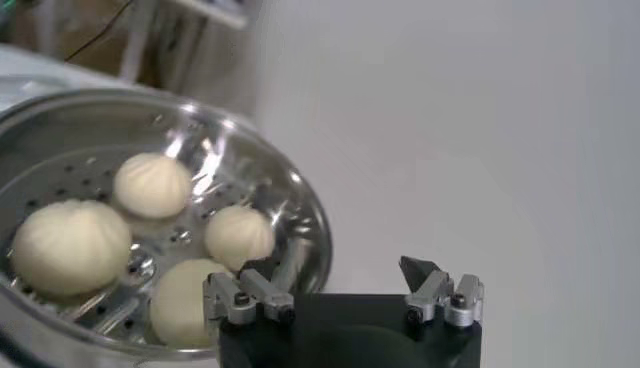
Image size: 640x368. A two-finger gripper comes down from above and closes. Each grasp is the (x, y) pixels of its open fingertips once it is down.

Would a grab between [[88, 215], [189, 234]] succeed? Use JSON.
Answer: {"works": false, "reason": "misses"}

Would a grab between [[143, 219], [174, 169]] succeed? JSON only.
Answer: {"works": true}

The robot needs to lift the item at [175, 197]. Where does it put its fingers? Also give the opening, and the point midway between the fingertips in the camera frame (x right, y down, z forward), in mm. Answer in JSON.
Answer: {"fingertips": [[105, 177], [195, 200]], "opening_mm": 88, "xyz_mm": [-180, 4, 343]}

